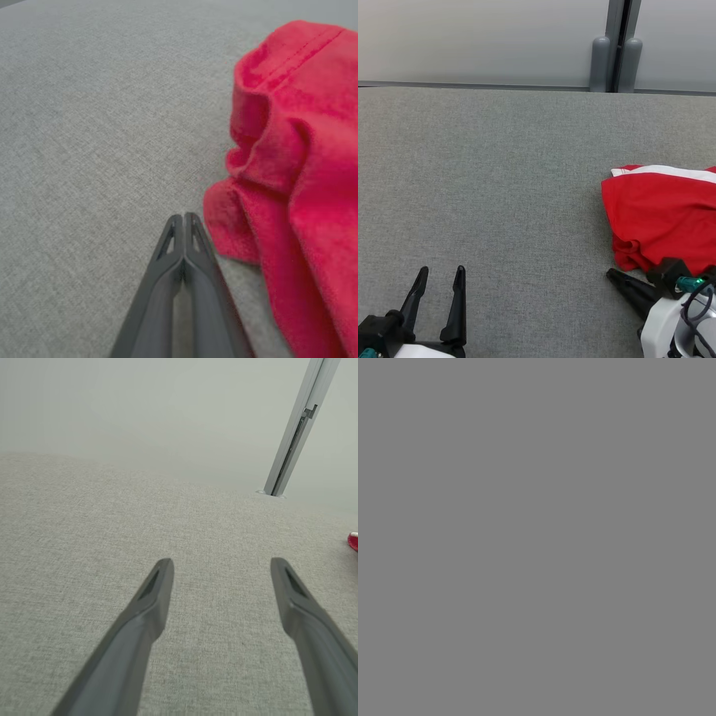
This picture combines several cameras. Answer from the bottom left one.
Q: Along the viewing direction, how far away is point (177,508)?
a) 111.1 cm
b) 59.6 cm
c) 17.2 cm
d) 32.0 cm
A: d
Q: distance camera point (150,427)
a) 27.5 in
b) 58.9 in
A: a
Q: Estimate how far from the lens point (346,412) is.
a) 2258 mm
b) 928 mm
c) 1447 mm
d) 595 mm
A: d
